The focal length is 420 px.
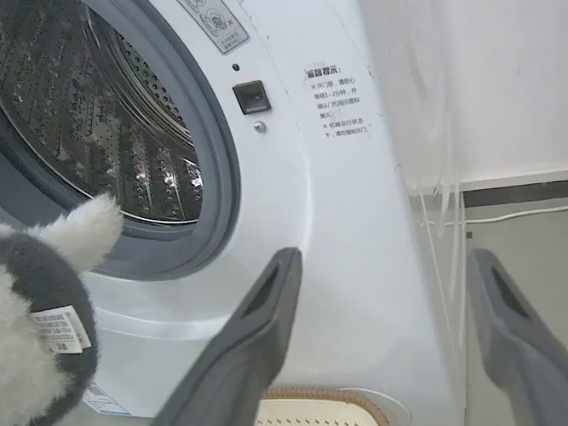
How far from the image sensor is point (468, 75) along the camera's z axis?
711 millimetres

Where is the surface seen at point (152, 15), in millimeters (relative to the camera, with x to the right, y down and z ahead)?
(-87, -133, 310)

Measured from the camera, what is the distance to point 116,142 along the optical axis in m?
0.627

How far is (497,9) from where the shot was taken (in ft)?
2.096

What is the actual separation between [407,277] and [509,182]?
22.98 inches

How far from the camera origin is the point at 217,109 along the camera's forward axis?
33.5cm

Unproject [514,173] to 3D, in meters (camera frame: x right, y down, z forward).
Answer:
(0.460, -0.083, 0.773)

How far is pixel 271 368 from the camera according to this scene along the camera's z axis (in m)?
0.086

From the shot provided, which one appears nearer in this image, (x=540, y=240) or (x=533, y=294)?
(x=533, y=294)

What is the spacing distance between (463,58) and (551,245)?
1.237 ft

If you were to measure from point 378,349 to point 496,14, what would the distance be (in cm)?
58.1

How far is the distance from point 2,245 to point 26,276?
0.073 feet

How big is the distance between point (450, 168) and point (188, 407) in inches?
24.75

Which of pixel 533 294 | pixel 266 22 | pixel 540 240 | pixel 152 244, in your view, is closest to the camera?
pixel 266 22

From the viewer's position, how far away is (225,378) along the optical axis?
74mm

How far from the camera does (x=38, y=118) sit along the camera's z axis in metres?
0.573

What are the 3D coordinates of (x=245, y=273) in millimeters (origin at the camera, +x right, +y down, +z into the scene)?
(-38, 61, 435)

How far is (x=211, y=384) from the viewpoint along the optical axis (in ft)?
0.238

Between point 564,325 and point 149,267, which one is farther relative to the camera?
point 564,325

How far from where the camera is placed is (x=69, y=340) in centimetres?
26.2

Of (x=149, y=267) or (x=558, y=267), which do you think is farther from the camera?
(x=558, y=267)

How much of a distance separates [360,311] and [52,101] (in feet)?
1.528

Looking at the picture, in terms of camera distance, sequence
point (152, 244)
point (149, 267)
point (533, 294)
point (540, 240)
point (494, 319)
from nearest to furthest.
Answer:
1. point (494, 319)
2. point (149, 267)
3. point (152, 244)
4. point (533, 294)
5. point (540, 240)
